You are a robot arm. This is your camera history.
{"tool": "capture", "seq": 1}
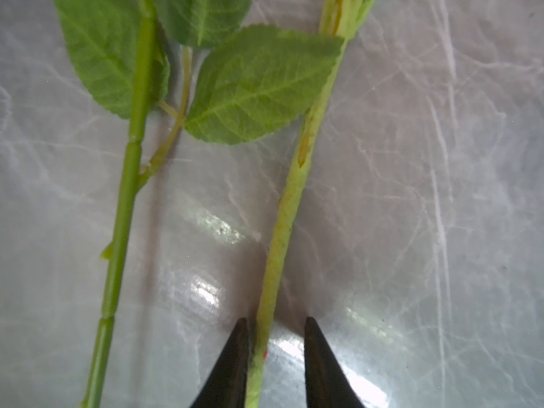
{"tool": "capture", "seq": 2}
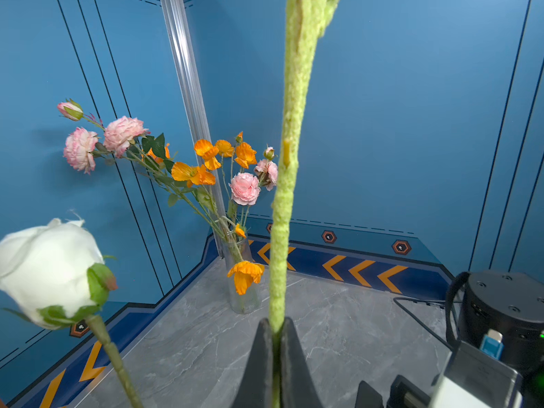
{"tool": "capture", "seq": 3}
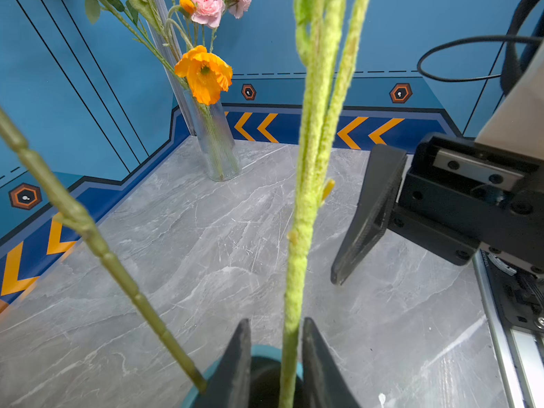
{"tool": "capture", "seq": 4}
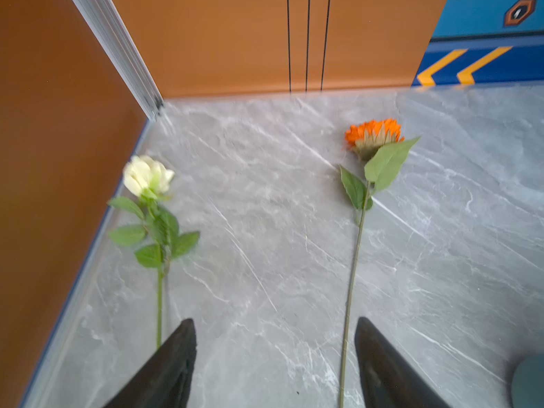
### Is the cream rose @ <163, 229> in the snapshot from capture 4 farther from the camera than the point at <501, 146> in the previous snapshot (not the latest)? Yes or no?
yes

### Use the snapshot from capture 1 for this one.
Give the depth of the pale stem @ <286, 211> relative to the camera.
8.8 centimetres

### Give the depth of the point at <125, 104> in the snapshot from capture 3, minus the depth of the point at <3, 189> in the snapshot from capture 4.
28.2 centimetres

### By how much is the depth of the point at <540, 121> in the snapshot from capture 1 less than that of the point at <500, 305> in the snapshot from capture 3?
21.5 centimetres

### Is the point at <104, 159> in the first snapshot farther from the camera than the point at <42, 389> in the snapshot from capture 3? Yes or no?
no

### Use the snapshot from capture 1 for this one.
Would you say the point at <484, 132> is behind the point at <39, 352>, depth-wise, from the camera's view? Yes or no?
no

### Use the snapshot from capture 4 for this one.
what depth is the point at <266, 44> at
46.4 centimetres

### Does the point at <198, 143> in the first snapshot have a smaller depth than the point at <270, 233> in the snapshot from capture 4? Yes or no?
yes

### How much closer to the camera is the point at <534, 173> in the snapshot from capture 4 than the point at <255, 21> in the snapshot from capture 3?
17.3 centimetres

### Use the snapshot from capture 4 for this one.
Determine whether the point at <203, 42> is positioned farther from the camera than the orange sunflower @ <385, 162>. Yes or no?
yes

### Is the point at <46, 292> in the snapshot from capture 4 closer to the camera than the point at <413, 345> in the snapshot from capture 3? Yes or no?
no

